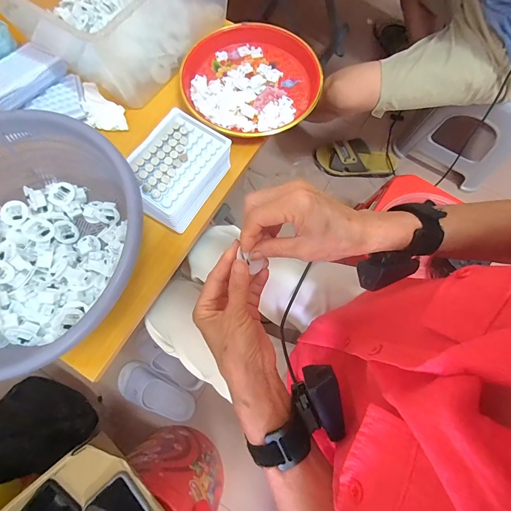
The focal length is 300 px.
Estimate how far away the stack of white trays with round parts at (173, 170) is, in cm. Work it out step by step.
Edges: (207, 126), (144, 213)
True size across the line of sight ≈ 14.7 cm
Size in the image = √((207 − 144)² + (213 − 126)²) = 107 px
Distance from the camera = focal length × true size ÷ size in the image = 300 × 14.7 ÷ 107 = 41.2 cm
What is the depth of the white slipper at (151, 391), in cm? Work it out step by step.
Edges: (119, 372), (191, 418)
True size across the line of sight ≈ 23.0 cm
Size in the image = √((191 − 119)² + (418 − 372)²) = 85 px
Distance from the camera = focal length × true size ÷ size in the image = 300 × 23.0 ÷ 85 = 81.2 cm
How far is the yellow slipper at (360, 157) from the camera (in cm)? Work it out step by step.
Edges: (313, 157), (398, 158)
True size across the line of sight ≈ 28.1 cm
Size in the image = √((398 − 313)² + (158 − 157)²) = 85 px
Distance from the camera = focal length × true size ÷ size in the image = 300 × 28.1 ÷ 85 = 99.2 cm
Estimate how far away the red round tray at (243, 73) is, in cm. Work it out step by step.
Edges: (179, 80), (323, 80)
True size across the line of sight ≈ 23.4 cm
Size in the image = 323 − 179 = 144 px
Distance from the camera = focal length × true size ÷ size in the image = 300 × 23.4 ÷ 144 = 48.8 cm
